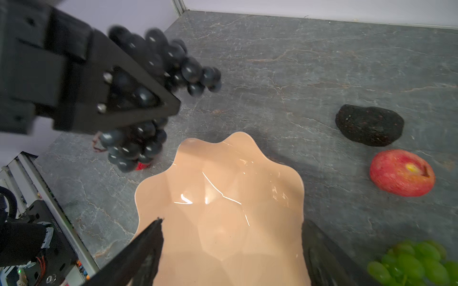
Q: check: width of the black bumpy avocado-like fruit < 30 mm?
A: No.
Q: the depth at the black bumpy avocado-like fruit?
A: 229 mm.
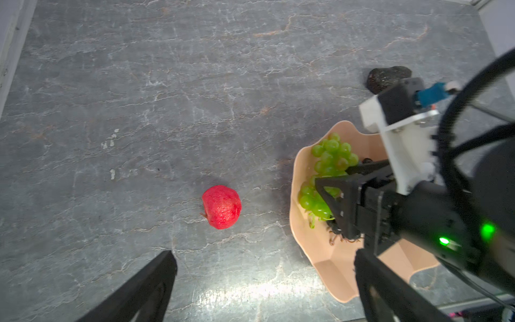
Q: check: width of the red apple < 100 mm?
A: Yes.
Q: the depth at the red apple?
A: 244 mm.
